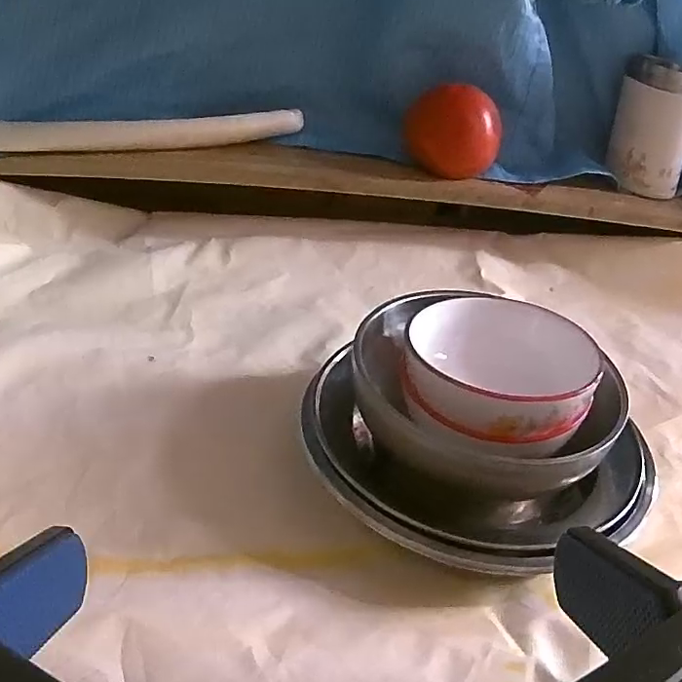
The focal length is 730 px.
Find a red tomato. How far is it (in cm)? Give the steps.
Position in the image: (455, 125)
Opposite edges: (404, 131), (501, 131)
Size in pixels = 501 − 404 = 97 px
Real size ≈ 6.8 cm
Depth = focal length × real size ÷ size in pixels = 730 × 6.8 ÷ 97 = 51.2 cm
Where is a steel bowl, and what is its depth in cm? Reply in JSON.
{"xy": [449, 463], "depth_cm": 27.8}
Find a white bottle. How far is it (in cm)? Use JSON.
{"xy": [661, 94], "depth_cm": 49.1}
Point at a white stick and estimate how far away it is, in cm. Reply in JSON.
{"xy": [233, 129], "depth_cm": 49.9}
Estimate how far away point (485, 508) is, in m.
0.280
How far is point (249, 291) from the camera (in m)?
0.467
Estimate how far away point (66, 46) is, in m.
0.457
